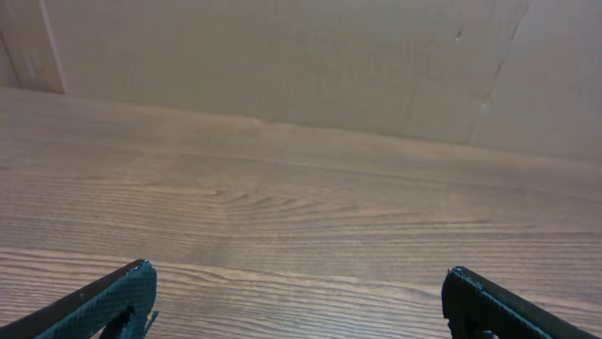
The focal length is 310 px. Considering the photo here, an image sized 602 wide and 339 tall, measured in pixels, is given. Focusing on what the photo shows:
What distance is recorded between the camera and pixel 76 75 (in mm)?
570

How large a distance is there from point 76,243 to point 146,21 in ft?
1.32

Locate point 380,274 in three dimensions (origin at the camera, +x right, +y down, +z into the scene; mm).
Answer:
(80, 106, 312)

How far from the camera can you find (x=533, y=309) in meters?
0.07

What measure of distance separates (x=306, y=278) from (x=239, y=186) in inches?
6.47

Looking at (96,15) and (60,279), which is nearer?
(60,279)

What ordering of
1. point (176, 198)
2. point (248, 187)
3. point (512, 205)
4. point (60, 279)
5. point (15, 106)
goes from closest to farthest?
point (60, 279) < point (176, 198) < point (248, 187) < point (512, 205) < point (15, 106)

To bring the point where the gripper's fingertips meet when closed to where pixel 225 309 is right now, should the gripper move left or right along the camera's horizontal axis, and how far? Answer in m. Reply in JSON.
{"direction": "left", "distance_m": 0.064}

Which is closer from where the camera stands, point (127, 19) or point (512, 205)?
point (512, 205)

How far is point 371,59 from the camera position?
0.56m

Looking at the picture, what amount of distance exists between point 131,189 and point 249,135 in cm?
22.3

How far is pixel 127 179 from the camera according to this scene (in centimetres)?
38.6

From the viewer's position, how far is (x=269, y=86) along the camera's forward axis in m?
0.58

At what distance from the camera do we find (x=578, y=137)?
0.64 meters

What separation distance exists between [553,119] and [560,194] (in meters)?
0.20

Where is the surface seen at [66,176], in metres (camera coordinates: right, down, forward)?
(-0.293, 0.007, 0.375)

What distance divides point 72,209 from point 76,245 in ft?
0.19

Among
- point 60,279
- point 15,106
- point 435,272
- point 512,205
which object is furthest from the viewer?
point 15,106

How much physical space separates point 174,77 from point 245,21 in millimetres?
171

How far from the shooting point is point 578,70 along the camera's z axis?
0.57m

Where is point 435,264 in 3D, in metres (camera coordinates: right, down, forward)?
(0.147, 0.103, 0.335)

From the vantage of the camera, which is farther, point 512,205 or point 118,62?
point 118,62

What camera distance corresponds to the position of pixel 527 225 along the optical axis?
0.42 m

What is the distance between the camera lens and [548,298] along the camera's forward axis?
0.31 metres

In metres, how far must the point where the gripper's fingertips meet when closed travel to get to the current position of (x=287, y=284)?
0.20

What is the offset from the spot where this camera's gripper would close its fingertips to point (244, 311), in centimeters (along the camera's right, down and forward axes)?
(-4.8, 8.5, 16.2)

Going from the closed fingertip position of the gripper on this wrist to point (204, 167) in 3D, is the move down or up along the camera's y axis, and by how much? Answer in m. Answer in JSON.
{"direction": "up", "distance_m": 0.039}
